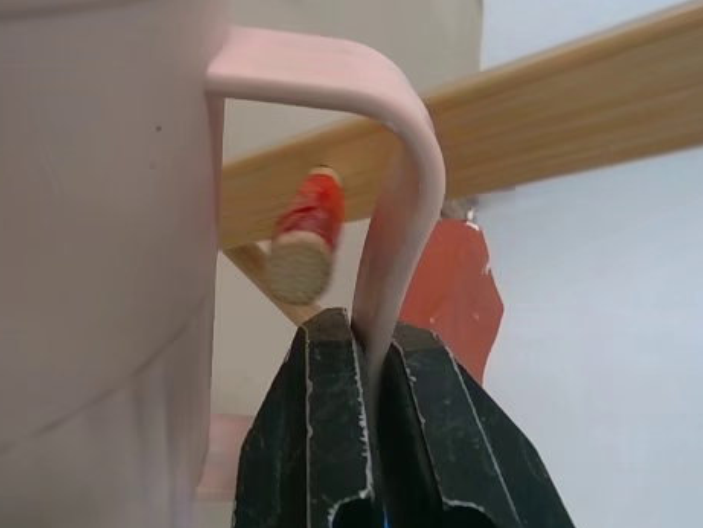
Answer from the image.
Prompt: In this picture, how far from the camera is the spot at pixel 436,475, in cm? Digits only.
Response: 6.1

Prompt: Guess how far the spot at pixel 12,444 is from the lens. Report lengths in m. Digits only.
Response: 0.072

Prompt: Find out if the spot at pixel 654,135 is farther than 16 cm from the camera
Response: no

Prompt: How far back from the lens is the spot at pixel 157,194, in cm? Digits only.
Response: 7.0

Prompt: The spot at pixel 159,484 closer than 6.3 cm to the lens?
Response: no

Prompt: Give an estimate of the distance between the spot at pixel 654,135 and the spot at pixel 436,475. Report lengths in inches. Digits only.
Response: 3.0

